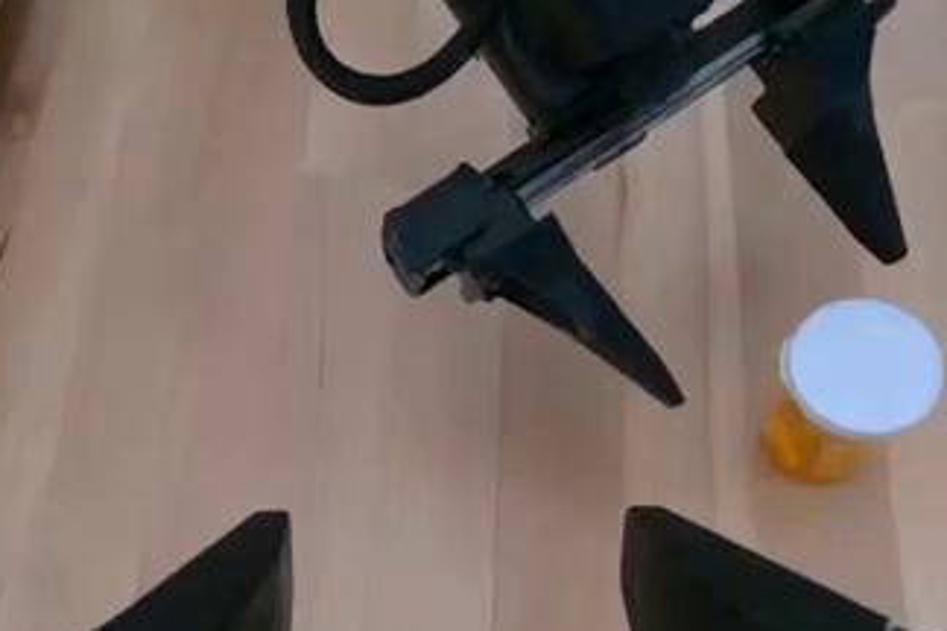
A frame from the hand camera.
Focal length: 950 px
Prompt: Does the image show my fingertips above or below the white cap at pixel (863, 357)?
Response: The fingertips appear below the white cap at pixel (863, 357) in the image.

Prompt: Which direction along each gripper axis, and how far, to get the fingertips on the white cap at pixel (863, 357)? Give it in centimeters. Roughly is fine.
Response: Move the gripper 14 centimeters right, 4 centimeters down and 18 centimeters forward.

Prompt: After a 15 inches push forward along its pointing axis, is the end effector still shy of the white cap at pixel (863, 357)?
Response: No

